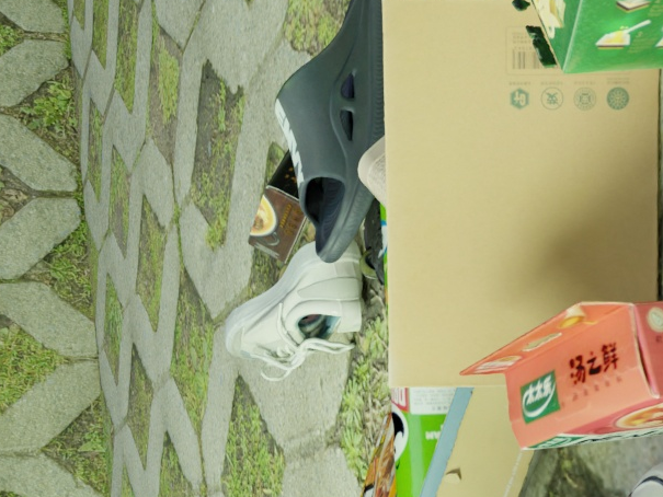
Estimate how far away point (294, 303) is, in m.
0.93
